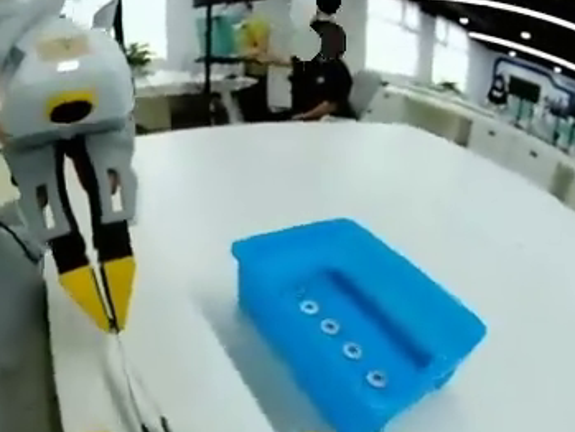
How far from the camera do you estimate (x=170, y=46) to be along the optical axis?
3786 millimetres

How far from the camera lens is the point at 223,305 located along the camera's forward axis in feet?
0.889

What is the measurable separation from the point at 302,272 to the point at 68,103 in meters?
0.234

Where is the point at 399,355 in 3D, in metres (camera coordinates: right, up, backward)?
(0.089, -0.100, -0.240)

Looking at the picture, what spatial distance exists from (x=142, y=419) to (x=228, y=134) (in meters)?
0.690

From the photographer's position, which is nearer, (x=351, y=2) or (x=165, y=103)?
(x=165, y=103)

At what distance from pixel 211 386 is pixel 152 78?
8.365 ft

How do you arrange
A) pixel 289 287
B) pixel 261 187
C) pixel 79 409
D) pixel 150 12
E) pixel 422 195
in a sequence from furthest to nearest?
1. pixel 150 12
2. pixel 422 195
3. pixel 261 187
4. pixel 289 287
5. pixel 79 409

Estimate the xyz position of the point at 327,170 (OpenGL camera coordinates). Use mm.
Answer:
(70, 79, -602)

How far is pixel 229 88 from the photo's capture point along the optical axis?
6.902 ft

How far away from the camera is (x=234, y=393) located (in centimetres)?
19.8

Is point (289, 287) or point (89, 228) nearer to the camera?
point (289, 287)

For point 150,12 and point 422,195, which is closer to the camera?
point 422,195

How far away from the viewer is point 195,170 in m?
0.543

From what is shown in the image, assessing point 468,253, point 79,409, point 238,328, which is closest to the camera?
point 79,409

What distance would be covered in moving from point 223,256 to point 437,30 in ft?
21.913

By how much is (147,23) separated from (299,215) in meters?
4.188

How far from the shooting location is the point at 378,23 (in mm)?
4702

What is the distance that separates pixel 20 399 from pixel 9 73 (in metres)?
0.210

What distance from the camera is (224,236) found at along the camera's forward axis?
369 mm

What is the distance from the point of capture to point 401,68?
5.206 m

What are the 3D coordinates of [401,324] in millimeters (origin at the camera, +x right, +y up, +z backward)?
(95, -82, -262)

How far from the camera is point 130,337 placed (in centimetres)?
22.4
